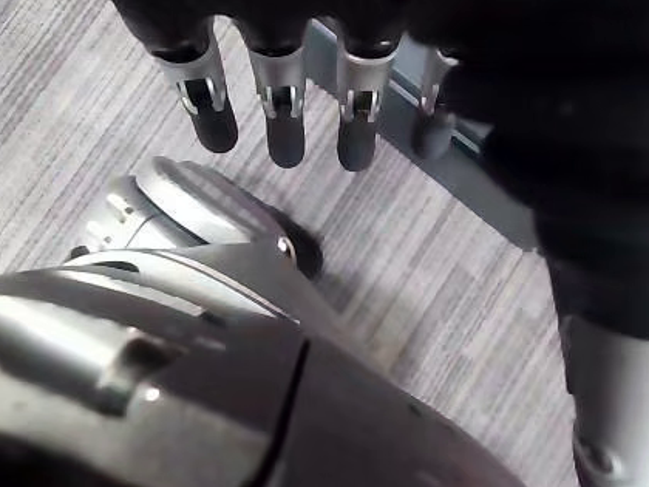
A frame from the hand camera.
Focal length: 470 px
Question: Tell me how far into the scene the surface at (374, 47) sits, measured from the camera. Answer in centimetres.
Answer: It's about 12.4 cm away.

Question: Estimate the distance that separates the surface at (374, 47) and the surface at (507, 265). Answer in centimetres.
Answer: My estimate is 56.1 cm.

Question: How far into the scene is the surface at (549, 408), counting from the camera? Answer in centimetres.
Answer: Estimated at 62.3 cm.

